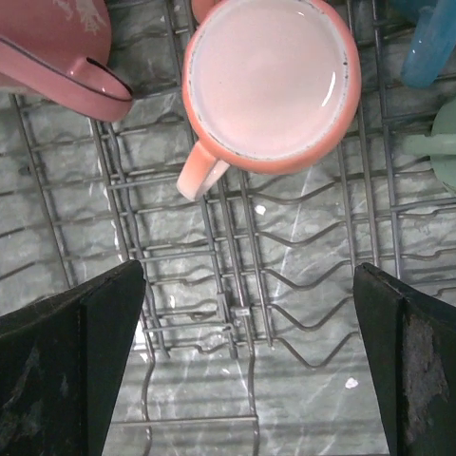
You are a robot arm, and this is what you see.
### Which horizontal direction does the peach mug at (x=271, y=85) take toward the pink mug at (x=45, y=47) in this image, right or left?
left

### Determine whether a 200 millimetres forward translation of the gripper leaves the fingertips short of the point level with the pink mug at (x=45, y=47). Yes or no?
no

